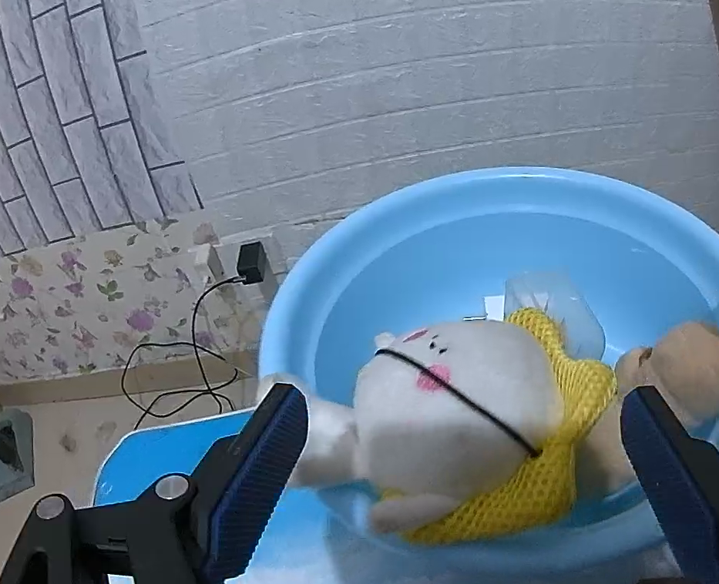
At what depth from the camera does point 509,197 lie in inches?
11.75

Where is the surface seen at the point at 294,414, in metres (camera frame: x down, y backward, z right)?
(0.029, -0.111, -0.016)

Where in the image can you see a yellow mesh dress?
(523,498)

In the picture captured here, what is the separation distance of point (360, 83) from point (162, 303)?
0.584m

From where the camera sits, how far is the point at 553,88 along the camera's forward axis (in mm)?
643

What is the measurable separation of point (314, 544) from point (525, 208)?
0.249 meters

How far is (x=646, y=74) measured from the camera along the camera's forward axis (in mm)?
616

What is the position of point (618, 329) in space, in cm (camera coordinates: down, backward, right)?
(2.7, -27.9, 17.0)

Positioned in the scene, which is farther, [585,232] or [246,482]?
[585,232]

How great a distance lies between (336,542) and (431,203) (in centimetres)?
21.7

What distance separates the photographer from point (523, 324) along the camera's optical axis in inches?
6.98

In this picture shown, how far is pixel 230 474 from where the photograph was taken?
84 millimetres

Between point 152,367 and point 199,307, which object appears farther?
point 152,367

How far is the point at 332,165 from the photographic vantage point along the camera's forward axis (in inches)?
28.79

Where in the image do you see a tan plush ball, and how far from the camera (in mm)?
[698, 357], 156 mm

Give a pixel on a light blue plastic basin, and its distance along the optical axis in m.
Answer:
(382, 241), 0.297 m

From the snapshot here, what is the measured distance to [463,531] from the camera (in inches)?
5.22

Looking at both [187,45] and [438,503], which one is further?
[187,45]

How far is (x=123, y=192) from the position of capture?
0.741 m

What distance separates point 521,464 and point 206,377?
989mm
